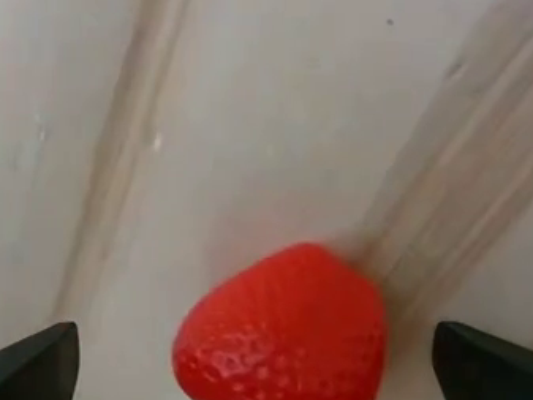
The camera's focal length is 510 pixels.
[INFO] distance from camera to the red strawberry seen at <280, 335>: 8.8 cm
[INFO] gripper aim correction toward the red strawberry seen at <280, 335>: 0.2 cm right, 1.2 cm up
